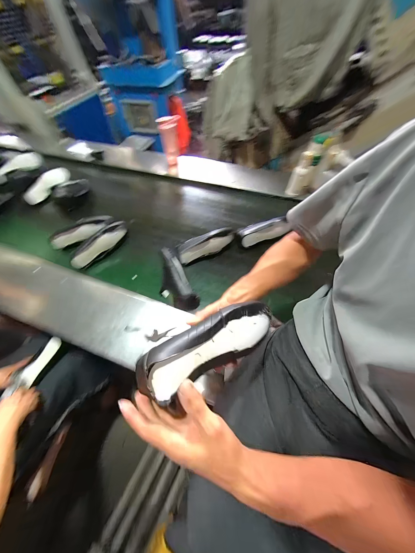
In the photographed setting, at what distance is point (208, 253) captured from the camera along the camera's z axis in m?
0.799

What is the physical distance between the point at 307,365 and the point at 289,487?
0.192 m

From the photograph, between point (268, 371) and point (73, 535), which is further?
point (73, 535)

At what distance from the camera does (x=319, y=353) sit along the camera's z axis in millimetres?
343

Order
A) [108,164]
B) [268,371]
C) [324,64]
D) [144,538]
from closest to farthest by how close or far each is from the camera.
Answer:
[268,371] < [144,538] < [324,64] < [108,164]

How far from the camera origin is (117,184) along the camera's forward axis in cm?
111.2

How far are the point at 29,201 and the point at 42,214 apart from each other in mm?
81

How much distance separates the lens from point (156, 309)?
682 millimetres

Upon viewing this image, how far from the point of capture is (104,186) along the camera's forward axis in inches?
43.37

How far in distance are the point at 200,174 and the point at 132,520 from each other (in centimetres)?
185.4

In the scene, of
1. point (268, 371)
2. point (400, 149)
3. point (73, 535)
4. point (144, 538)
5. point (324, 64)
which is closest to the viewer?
point (400, 149)

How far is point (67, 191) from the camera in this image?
1.065 meters

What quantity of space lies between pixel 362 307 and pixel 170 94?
2726mm

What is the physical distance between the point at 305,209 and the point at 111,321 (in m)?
0.687

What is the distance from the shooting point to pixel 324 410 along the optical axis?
13.66 inches

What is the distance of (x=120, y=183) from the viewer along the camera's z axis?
43.80 inches

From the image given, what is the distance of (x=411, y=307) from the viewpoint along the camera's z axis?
0.612 feet

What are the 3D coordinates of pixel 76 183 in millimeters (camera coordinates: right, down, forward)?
(-770, -548, 1071)

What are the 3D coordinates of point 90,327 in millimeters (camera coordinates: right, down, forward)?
(-422, 185, 655)

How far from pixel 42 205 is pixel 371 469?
159.5 cm

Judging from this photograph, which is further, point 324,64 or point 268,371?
point 324,64

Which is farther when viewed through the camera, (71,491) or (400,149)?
(71,491)

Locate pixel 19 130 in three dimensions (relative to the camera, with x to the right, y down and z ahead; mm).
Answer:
(-1549, -1200, 1498)
